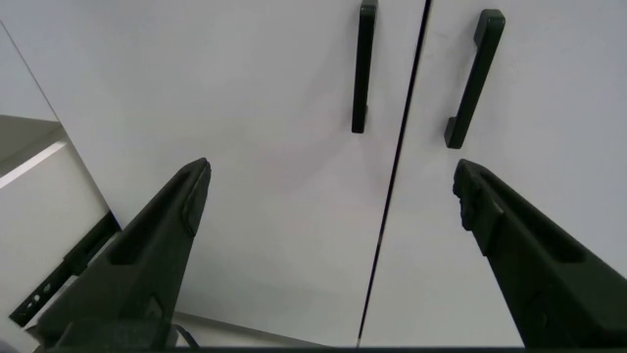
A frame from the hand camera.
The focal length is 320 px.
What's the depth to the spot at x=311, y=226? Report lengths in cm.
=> Close to 37.1 centimetres.
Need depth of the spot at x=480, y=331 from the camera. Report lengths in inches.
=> About 17.0 inches.
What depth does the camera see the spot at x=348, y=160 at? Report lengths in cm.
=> The depth is 29.5 centimetres.
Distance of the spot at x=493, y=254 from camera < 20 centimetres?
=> Yes
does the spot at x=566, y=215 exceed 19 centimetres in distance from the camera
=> Yes
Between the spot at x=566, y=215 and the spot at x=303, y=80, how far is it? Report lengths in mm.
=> Straight line: 259 millimetres.
